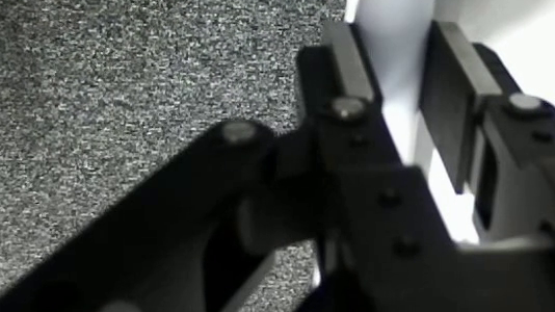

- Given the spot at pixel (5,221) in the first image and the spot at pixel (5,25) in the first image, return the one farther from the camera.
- Farther: the spot at pixel (5,221) in the first image
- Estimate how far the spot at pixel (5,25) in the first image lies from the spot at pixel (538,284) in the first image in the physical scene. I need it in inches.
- I get 34.0 inches.
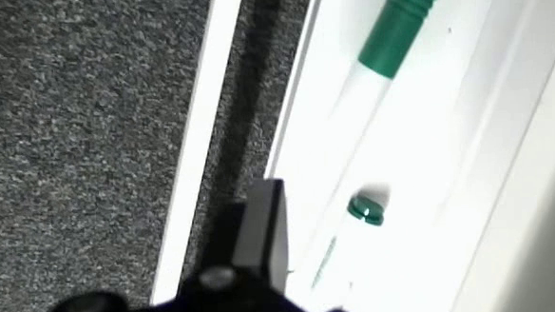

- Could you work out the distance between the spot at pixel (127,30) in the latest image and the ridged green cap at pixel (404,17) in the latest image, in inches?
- My estimate is 27.2 inches.
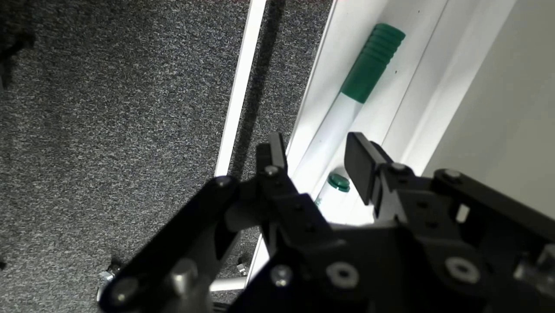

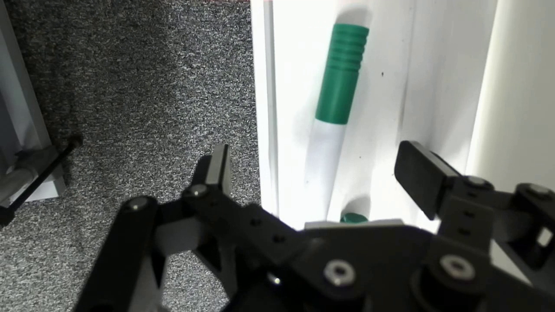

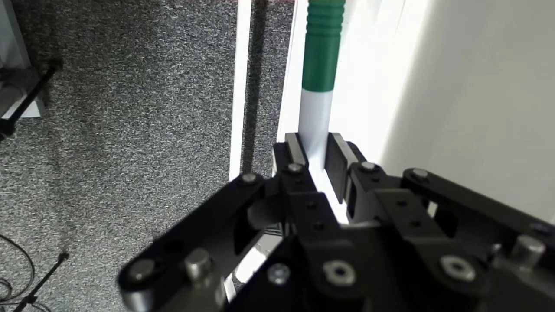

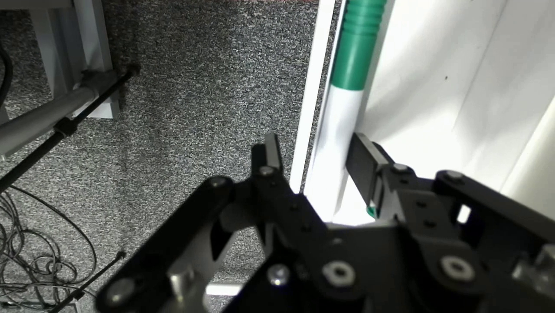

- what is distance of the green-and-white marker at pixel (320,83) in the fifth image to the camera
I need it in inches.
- Roughly 6.1 inches from the viewpoint.
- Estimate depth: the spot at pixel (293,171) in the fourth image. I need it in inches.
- About 6.2 inches.
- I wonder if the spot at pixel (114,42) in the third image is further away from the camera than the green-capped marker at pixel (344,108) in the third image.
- yes
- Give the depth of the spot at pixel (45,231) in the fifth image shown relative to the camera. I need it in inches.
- The spot at pixel (45,231) in the fifth image shown sits about 38.3 inches away.
